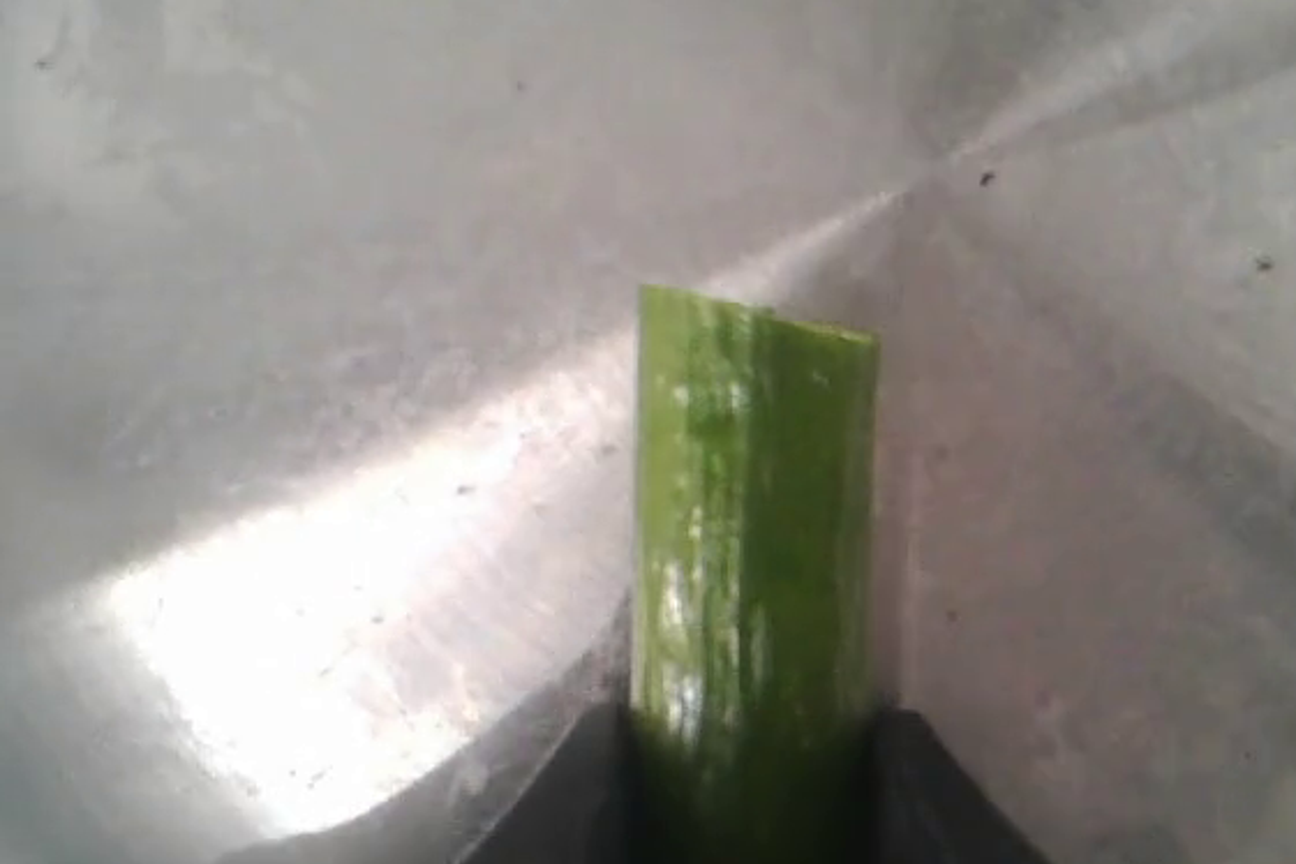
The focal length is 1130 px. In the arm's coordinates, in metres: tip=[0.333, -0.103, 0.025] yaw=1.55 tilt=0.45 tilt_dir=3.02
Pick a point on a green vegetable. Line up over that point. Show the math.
Green vegetable: pixel (756, 520)
Going straight down, the gripper lands at: (751, 795)
Gap right in the image ~ -0.001 m
Gap up in the image ~ 0.028 m
Image right, in the arm's axes = (cos(yaw), sin(yaw)) = (cos(1.55), sin(1.55)) = (0.021, 1.000)
Image up, in the arm's axes = (-sin(yaw), cos(yaw)) = (-1.000, 0.021)
Move = gap right * image right + gap up * image up = -0.001 * (0.021, 1.000) + 0.028 * (-1.000, 0.021) = (-0.028, 0.000) m
New position = tip + move = (0.333, -0.103) + (-0.028, 0.000) = (0.305, -0.103) m
Distance to move = sqrt((-0.028)**2 + 0.000**2) = 0.028 m
Already lined up (within 0.02 m)? 0.028 >= 0.02, so no
